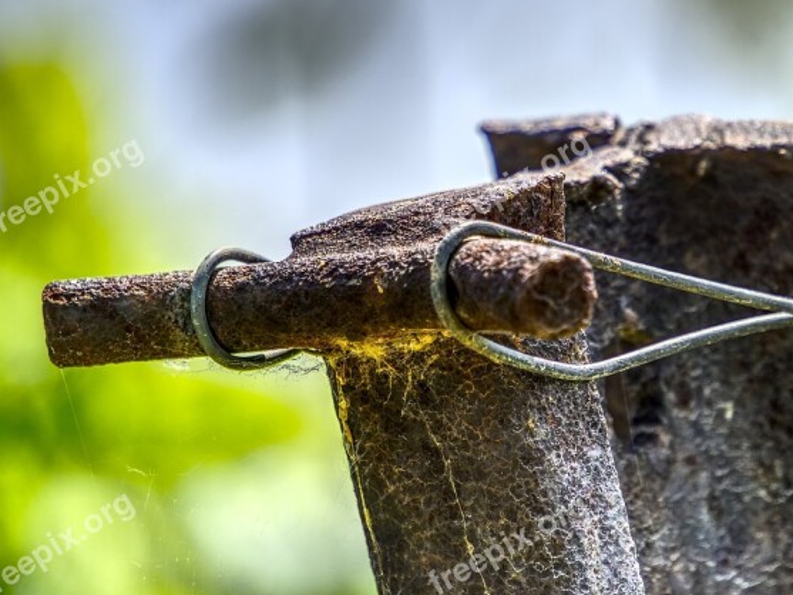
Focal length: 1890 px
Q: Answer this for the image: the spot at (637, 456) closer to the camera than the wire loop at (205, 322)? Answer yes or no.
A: No.
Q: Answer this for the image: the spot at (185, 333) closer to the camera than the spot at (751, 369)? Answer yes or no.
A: Yes.
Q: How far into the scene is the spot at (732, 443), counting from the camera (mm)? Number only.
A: 402
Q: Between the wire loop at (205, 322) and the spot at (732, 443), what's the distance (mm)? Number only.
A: 132
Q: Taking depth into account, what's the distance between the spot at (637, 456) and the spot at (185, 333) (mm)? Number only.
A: 112
